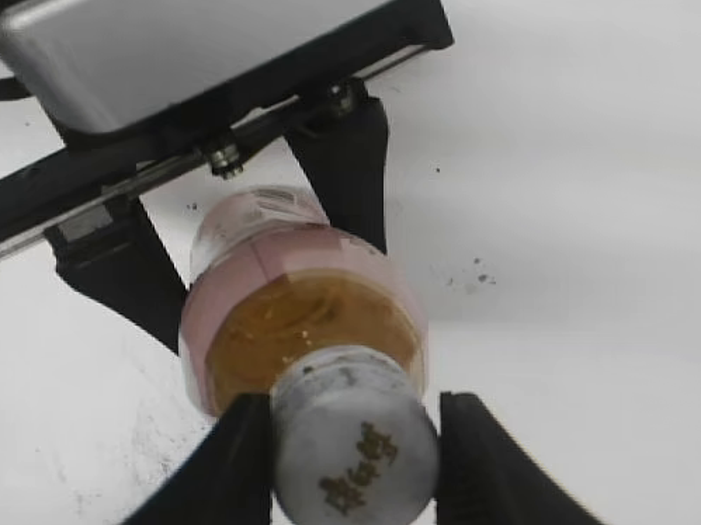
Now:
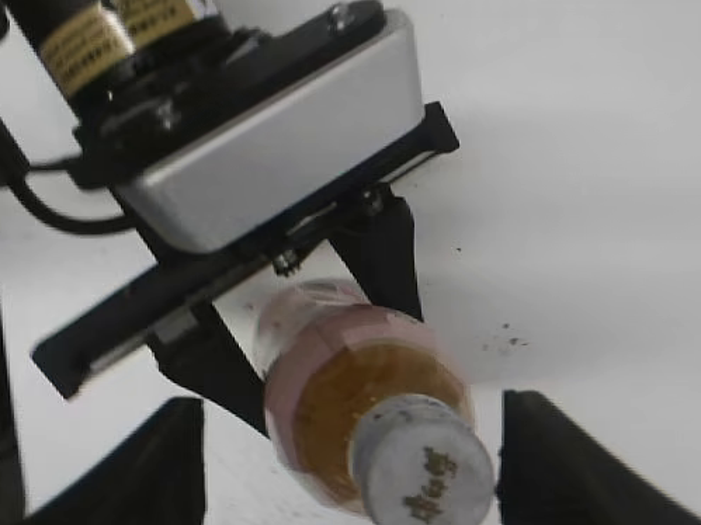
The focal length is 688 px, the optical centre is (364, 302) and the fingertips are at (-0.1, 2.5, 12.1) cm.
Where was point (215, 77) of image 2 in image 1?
out of view
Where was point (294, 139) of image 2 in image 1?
out of view
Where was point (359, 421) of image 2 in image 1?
[288, 368]
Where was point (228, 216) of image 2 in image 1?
[131, 89]
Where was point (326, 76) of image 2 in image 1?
out of view
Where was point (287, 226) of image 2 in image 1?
[232, 117]
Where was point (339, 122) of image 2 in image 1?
out of view
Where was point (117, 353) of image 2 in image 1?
[10, 244]
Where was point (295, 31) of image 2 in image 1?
out of view
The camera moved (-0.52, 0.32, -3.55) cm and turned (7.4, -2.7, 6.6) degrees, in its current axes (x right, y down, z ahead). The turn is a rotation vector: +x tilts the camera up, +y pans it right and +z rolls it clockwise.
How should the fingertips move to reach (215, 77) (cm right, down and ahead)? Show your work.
Same point in image 1: out of view, so can't triangulate
Estimated depth ~ 15.5 cm
Right of the camera = (x - centre x) * depth / focal length = (215 - 364) * 15.5 / 688 = -3.4 cm
Down from the camera = (y - centre y) * depth / focal length = (77 - 302) * 15.5 / 688 = -5.1 cm
Offset = (right, down, depth) - fingertips = (-3.4, -5.1, 15.5) - (-0.1, 2.5, 12.1) = (-3.3, -7.6, 3.4) cm
Is that point where the fingertips would close? no
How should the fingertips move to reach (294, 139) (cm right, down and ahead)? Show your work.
Same point in image 1: out of view, so can't triangulate
Estimated depth ~ 15.1 cm
Right of the camera = (x - centre x) * depth / focal length = (294 - 364) * 15.1 / 688 = -1.5 cm
Down from the camera = (y - centre y) * depth / focal length = (139 - 302) * 15.1 / 688 = -3.6 cm
Offset = (right, down, depth) - fingertips = (-1.5, -3.6, 15.1) - (-0.1, 2.5, 12.1) = (-1.4, -6.1, 3.0) cm
Is that point where the fingertips would close? no
